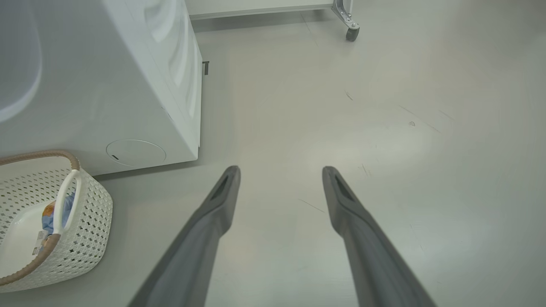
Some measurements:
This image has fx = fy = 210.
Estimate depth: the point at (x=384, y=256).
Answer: About 6.5 centimeters from the camera.
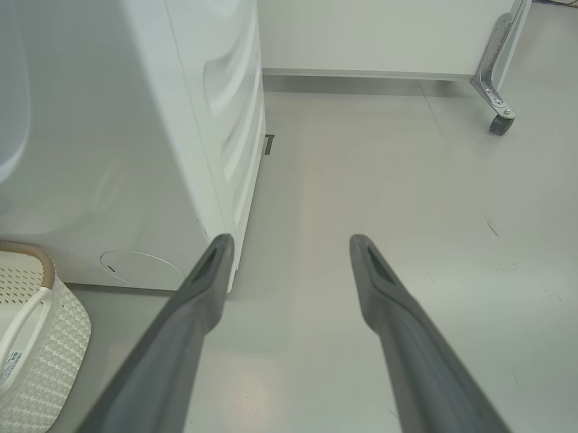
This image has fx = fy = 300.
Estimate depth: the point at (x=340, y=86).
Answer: About 103.9 centimeters from the camera.
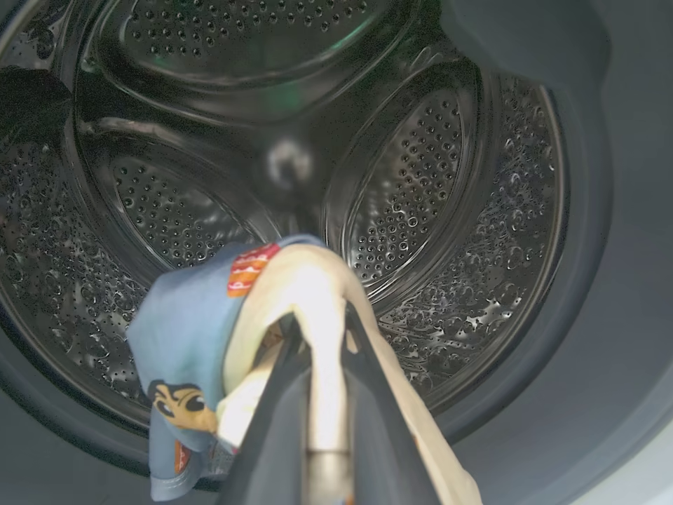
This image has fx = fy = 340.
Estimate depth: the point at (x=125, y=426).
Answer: About 20.4 centimeters from the camera.
